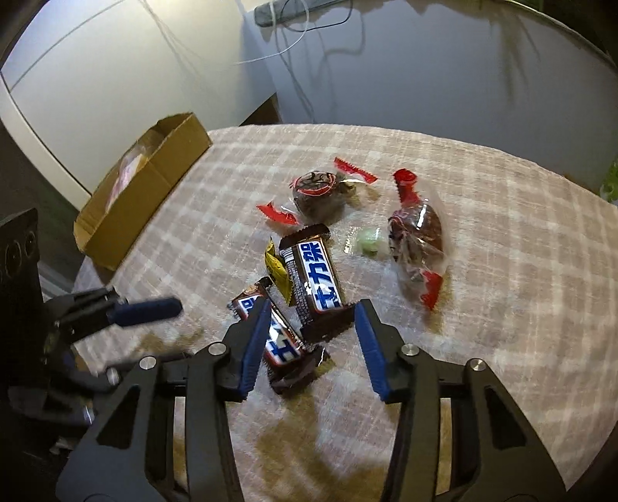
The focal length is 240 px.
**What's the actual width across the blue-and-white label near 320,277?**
1.7 centimeters

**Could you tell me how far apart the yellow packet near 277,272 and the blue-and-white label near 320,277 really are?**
3.0 centimeters

